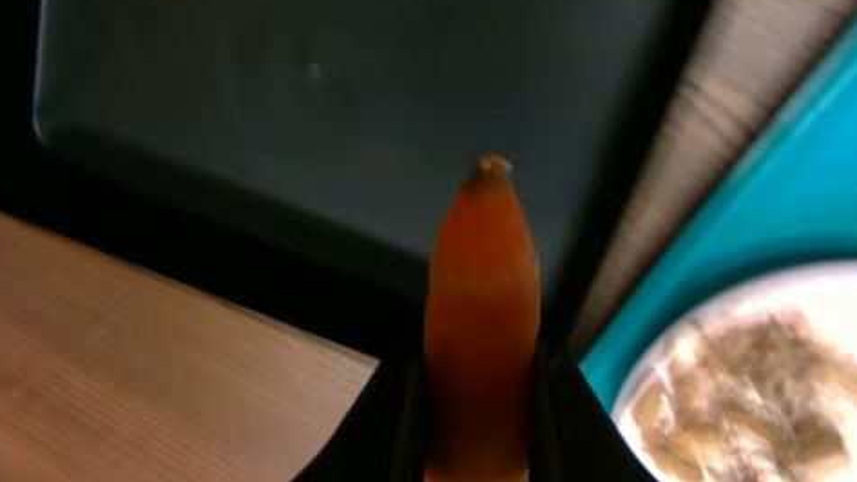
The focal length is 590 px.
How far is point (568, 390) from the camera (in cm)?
7.4
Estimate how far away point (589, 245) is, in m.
0.239
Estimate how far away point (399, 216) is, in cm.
25.3
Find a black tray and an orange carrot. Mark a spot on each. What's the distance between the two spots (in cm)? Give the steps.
Black tray: at (256, 19), depth ≈ 23.9 cm
Orange carrot: at (482, 318), depth ≈ 8.3 cm
Offset across the image ≈ 12.1 cm
Depth offset = 23.9 − 8.3 = 15.6 cm
Straight-line distance = √(offset across the image² + depth offset²) = √(12.1² + 15.6²) = 19.7 cm
